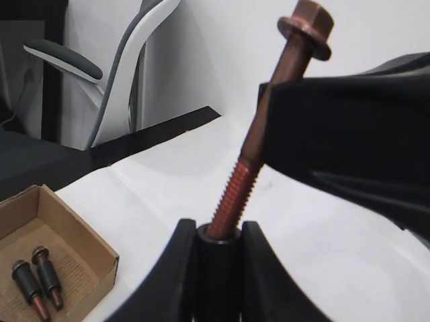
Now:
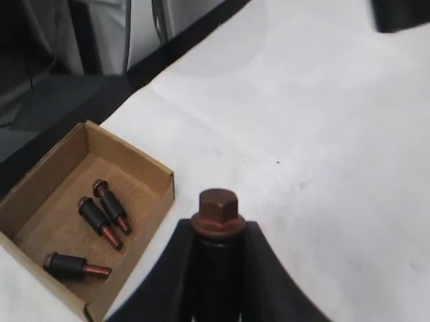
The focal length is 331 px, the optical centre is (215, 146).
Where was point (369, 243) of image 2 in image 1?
out of view
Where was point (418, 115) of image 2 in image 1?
[342, 230]
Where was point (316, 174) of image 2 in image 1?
hidden
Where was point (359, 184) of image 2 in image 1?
hidden
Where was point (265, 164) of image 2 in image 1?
hidden
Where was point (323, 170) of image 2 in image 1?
hidden
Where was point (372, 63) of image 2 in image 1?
hidden
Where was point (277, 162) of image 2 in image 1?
hidden
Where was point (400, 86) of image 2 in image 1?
[329, 202]
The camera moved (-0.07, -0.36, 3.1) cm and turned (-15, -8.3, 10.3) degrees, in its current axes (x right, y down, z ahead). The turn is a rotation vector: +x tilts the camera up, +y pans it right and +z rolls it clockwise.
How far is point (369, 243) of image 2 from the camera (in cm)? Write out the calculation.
Same point in image 1: out of view, so can't triangulate
Estimated depth: about 32.8 cm
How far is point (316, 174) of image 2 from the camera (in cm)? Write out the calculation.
Same point in image 1: hidden, so can't triangulate
Estimated depth: about 37.8 cm
